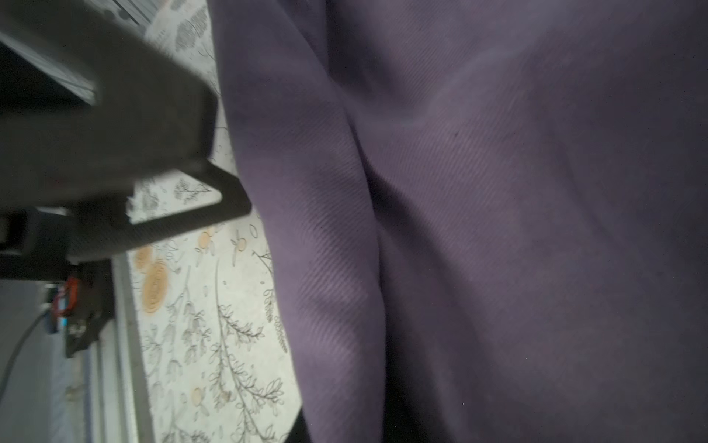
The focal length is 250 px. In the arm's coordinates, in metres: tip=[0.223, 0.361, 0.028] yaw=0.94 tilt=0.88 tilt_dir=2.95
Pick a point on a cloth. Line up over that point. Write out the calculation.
Cloth: pixel (470, 151)
Spot straight below the gripper: (352, 363)
Error right in the picture: about 0.050 m
Error up in the picture: about 0.060 m
Picture right, in the arm's axes = (cos(yaw), sin(yaw)) = (cos(0.94), sin(0.94)) = (0.590, 0.808)
Picture up, in the arm's axes = (-sin(yaw), cos(yaw)) = (-0.808, 0.590)
Move = error right * picture right + error up * picture up = 0.050 * (0.590, 0.808) + 0.060 * (-0.808, 0.590) = (-0.019, 0.076) m
New position = tip + move = (0.223, 0.361) + (-0.019, 0.076) = (0.204, 0.437) m
Distance to move = sqrt((-0.019)^2 + 0.076^2) = 0.078 m
Lined up before the move (within 0.02 m)? 0.078 >= 0.02, so no
